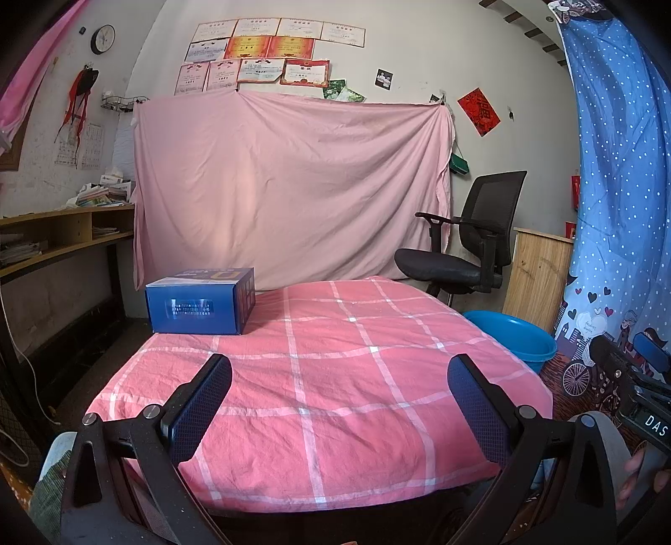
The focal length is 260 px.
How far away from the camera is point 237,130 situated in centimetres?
113.0

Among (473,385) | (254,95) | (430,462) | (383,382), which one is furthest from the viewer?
(254,95)

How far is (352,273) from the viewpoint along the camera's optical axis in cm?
146.1

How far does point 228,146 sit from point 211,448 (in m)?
1.387

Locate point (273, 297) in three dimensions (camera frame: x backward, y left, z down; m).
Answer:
(-0.517, 0.131, 0.029)

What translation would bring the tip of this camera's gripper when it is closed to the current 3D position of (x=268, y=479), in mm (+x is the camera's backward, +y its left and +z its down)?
(-29, 56, 126)

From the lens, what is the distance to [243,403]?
217 millimetres

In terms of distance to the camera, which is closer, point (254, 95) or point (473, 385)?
point (473, 385)

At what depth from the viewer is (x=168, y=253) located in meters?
1.168

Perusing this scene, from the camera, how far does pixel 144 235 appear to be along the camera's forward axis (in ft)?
3.489

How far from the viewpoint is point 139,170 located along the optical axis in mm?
982

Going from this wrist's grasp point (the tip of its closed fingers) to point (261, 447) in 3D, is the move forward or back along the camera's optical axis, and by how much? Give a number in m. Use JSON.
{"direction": "forward", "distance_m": 0.050}

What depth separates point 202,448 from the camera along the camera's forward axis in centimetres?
16.5

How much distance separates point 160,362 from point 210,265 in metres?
1.150

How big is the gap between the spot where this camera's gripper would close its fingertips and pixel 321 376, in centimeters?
16.3

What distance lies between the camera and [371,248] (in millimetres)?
1441

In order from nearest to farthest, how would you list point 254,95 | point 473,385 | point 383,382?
1. point 473,385
2. point 383,382
3. point 254,95

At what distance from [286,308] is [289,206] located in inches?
38.71

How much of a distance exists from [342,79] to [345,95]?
120 millimetres

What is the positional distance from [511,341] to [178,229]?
5.017ft

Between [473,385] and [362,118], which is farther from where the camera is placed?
[362,118]

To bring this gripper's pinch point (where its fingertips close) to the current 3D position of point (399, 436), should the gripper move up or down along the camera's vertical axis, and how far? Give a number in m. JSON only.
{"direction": "down", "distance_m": 0.104}

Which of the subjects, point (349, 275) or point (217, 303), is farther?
point (349, 275)

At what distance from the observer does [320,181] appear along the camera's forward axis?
130.2cm

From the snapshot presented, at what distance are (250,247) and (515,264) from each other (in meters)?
1.284

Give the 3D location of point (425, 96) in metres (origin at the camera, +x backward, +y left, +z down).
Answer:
(-1.277, -0.581, -1.220)

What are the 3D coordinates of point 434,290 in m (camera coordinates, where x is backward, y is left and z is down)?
(-1.120, -0.448, 0.033)
